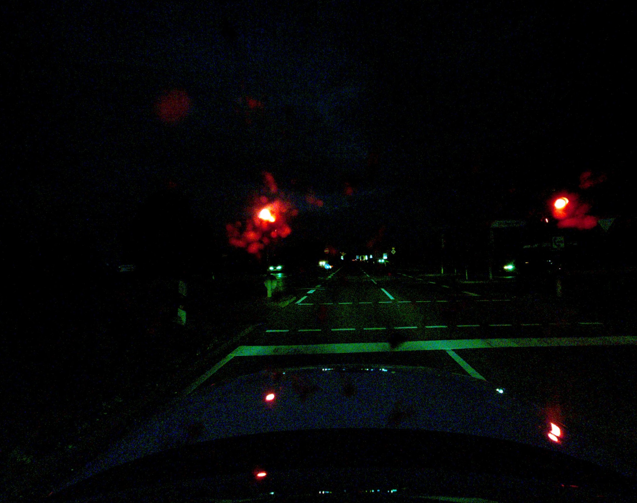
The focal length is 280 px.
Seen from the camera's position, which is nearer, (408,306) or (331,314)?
(331,314)

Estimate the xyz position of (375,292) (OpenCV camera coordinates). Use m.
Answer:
(2.67, 1.87, 12.81)

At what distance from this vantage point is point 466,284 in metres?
15.5

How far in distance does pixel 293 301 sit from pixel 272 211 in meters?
3.50

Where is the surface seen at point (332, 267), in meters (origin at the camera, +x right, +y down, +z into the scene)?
(1.94, 2.26, 39.23)

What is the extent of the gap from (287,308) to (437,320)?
15.1ft

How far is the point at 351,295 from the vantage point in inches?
468

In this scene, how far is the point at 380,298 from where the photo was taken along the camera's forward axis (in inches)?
421

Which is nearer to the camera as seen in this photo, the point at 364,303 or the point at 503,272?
the point at 364,303

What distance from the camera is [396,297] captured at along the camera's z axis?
35.5 ft

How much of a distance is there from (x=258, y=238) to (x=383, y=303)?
17.7 feet

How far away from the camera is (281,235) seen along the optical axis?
1116cm

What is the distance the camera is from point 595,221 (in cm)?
945

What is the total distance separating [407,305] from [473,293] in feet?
15.1

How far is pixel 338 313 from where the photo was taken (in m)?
7.82

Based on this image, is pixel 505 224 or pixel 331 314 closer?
pixel 331 314

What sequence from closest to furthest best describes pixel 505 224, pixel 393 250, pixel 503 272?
pixel 505 224 < pixel 503 272 < pixel 393 250

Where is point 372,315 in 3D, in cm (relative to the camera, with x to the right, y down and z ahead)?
(146, 172, 747)

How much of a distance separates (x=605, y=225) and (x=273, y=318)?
12112 millimetres

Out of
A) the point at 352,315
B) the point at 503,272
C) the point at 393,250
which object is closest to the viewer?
the point at 352,315

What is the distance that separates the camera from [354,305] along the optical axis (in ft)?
30.3

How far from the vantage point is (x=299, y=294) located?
500 inches

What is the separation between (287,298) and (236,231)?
92.0 ft
